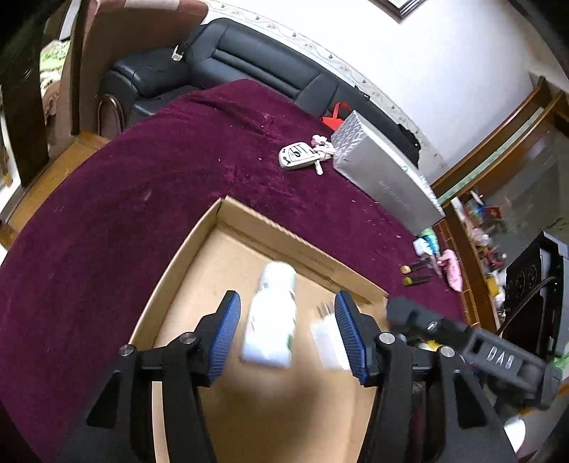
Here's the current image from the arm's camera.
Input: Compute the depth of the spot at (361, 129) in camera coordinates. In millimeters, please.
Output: 352 millimeters
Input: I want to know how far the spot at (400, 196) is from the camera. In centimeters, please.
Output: 41.1 centimeters
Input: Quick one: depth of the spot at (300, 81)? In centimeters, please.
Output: 104.5 centimeters
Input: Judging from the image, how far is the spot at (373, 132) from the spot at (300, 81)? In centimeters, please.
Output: 89.0 centimeters
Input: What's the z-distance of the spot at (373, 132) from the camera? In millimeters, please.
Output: 477 millimeters
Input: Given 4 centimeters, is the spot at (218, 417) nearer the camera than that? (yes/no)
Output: no
